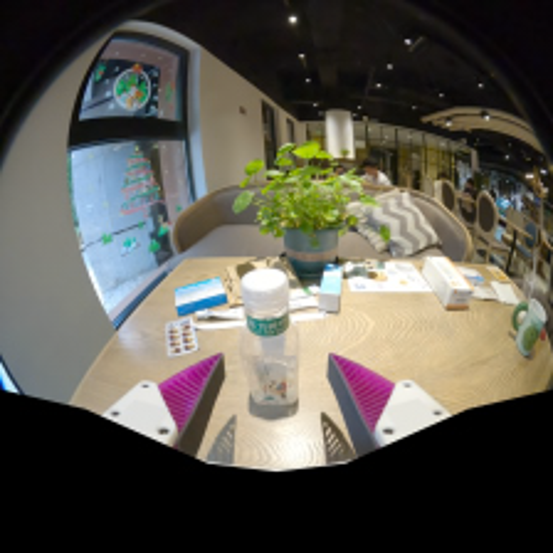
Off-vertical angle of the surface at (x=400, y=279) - 89 deg
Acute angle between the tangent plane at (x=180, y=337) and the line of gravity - 89 deg
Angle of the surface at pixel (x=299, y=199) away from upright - 19 deg
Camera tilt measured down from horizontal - 30 deg
